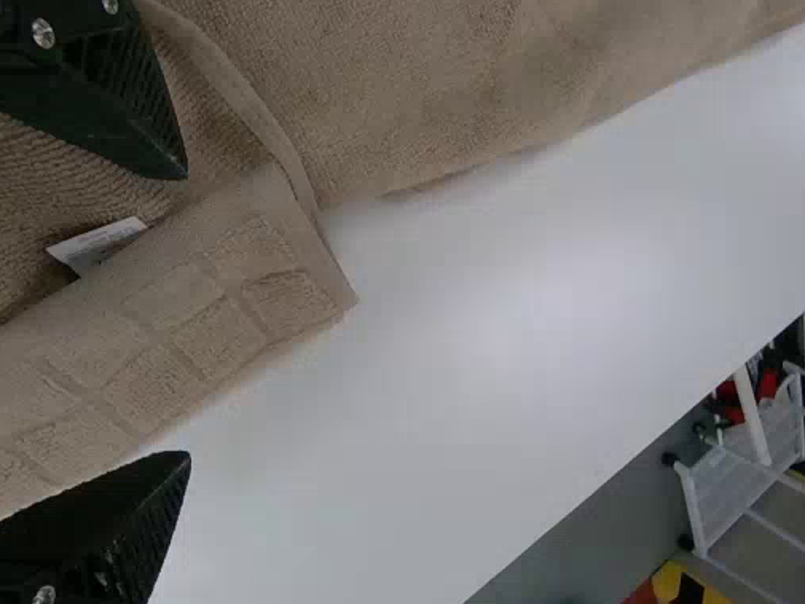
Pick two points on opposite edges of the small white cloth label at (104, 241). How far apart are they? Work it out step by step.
Physical size ≈ 2.8 cm
Edge pixels: (62, 263), (142, 223)
Apparent size = √((142 - 62)² + (263 - 223)²) = 89 px
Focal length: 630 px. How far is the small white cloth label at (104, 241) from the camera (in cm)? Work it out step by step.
Depth = focal length × physical size / apparent size = 630 × 2.8 / 89 = 19.8 cm
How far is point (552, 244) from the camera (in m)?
0.334
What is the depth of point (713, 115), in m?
0.371
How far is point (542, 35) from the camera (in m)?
0.277
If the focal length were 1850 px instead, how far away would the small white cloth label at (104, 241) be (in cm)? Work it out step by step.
Depth = focal length × physical size / apparent size = 1850 × 2.8 / 89 = 58.2 cm
